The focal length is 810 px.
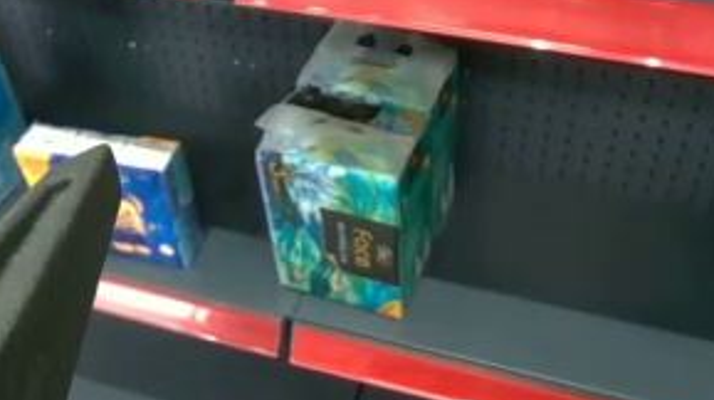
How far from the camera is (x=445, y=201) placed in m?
0.820

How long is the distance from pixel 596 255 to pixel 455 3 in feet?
1.376

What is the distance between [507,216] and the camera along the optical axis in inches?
33.60

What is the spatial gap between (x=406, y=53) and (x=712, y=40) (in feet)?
1.168

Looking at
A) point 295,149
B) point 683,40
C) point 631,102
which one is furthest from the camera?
point 631,102

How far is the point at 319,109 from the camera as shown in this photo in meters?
0.692

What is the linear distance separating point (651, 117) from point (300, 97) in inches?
14.45

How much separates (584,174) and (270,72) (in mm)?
365

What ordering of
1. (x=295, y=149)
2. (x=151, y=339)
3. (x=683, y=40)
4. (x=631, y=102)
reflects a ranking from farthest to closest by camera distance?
(x=151, y=339) > (x=631, y=102) > (x=295, y=149) > (x=683, y=40)

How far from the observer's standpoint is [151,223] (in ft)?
2.495

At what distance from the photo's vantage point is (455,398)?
2.376ft

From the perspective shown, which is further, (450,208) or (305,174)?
(450,208)

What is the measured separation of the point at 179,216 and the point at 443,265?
261mm

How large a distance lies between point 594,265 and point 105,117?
1.925ft

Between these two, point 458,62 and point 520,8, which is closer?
point 520,8

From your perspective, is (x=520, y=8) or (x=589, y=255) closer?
(x=520, y=8)

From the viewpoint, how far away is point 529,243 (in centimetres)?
82.7

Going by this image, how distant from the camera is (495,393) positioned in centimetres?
71.4

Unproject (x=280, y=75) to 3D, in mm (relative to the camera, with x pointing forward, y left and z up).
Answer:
(915, 85, 140)

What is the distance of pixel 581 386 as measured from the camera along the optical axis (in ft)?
2.309

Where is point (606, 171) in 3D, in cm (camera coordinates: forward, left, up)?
(87.0, -27.0, 3.1)

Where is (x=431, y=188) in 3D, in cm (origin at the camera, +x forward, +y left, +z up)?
(75.3, -7.0, 1.1)

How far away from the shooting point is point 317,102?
70.1 centimetres
